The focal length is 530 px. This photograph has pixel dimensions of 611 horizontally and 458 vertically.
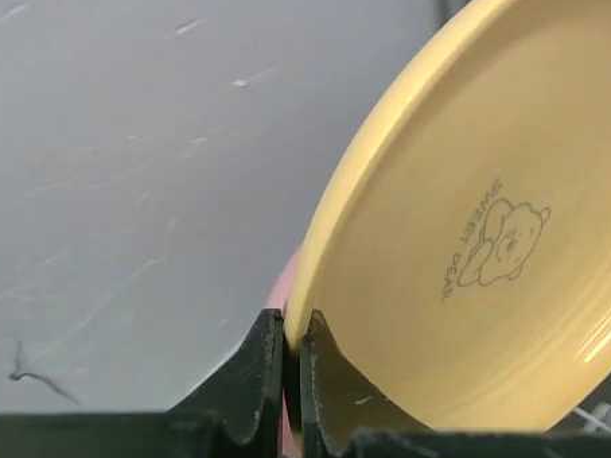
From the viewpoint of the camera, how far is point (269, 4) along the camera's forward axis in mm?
374

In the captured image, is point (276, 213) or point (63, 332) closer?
point (63, 332)

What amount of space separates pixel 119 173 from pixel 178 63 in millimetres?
83

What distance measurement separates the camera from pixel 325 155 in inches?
18.90

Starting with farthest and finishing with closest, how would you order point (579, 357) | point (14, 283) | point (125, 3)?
point (14, 283) → point (125, 3) → point (579, 357)

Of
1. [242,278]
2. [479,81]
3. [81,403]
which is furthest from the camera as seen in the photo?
[242,278]

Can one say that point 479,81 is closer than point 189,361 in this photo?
Yes

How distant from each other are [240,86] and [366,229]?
281mm

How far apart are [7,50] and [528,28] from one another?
10.51 inches

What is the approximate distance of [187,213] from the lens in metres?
0.410

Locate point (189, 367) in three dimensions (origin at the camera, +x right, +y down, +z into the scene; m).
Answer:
(-0.110, 0.131, 0.488)

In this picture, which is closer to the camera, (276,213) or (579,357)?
(579,357)

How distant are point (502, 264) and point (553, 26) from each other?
0.265ft

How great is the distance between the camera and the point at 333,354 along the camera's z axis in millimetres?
106

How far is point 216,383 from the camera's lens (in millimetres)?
91

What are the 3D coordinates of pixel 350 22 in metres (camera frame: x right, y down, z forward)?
(0.036, -0.164, 0.427)

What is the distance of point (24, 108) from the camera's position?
11.85 inches

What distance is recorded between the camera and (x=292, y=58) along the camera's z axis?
40.9 centimetres

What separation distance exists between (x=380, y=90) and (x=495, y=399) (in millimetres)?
336

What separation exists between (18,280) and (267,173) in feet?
0.677

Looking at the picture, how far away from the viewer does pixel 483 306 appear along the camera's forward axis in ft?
0.639

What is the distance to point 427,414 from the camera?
19.4 centimetres

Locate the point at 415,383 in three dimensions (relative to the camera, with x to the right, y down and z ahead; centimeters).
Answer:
(3.9, 5.5, 18.5)
